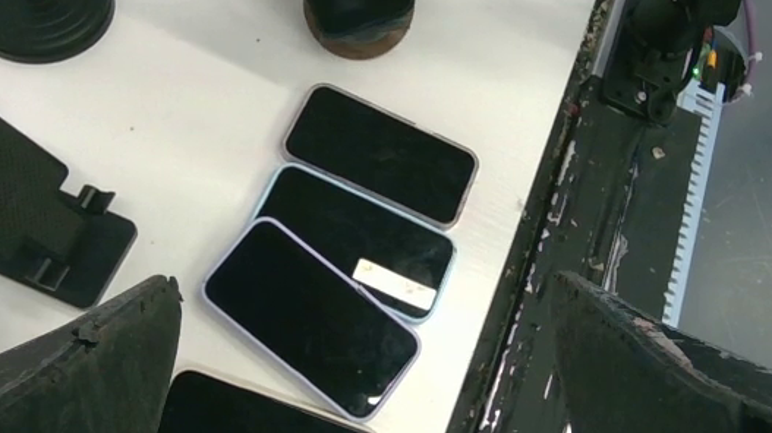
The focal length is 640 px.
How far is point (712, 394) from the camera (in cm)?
7.9
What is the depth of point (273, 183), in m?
0.476
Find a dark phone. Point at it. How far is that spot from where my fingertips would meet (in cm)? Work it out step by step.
Where the fingertips would meet: pixel (361, 286), depth ≈ 14.9 cm
Dark phone: pixel (349, 138), depth ≈ 50.4 cm
Ahead = object depth − fingertip depth = 50.4 − 14.9 = 35.5 cm
Right of the fingertips ≈ -1.5 cm
Down from the fingertips ≈ -7.3 cm
Distance = √(ahead² + right² + down²) = √(35.5² + (-1.5)² + (-7.3)²) = 36.3 cm
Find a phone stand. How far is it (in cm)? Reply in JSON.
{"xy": [43, 234], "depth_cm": 37.8}
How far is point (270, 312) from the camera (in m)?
0.438
